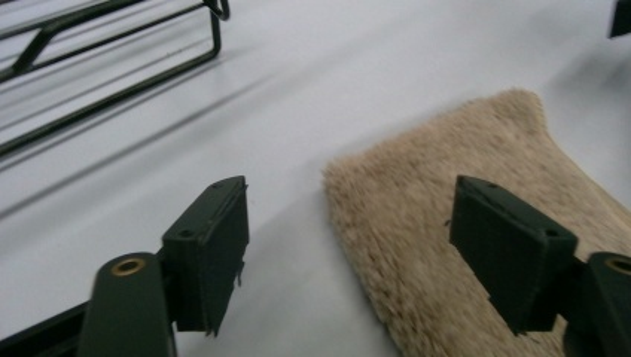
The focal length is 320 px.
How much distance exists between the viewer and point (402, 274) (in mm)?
130

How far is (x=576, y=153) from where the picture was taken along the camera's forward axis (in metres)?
0.180

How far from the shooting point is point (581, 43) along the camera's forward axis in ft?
0.742

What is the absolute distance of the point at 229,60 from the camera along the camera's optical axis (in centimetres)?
17.0

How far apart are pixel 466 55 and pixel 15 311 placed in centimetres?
24.9

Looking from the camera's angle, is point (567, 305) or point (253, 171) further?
point (253, 171)

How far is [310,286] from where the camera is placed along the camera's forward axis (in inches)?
5.00

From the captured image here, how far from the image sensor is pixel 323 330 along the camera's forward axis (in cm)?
12.1

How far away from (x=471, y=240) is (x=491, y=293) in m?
0.015

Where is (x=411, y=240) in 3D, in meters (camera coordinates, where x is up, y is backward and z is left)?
(-0.026, -0.136, -0.040)

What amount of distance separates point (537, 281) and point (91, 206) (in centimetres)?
14.9

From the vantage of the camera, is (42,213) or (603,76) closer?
(42,213)

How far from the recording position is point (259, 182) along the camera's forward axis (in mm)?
143

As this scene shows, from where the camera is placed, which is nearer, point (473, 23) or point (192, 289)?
point (192, 289)

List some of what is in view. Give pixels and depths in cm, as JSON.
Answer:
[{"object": "towel", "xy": [404, 226], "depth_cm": 13.8}]

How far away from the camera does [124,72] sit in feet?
0.514

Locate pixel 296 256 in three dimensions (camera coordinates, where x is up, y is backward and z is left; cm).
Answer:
(-3.2, -13.1, 0.8)

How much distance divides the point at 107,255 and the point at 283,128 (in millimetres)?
90
